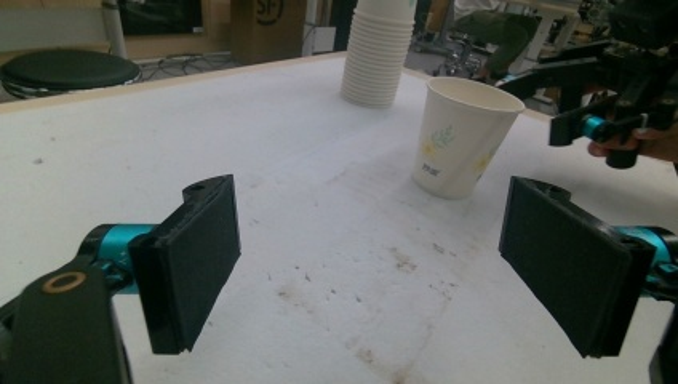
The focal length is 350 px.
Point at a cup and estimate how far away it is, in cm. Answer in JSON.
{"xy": [472, 111], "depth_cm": 23.5}
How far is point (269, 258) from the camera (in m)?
0.201
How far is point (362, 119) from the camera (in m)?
0.396
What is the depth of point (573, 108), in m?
0.312
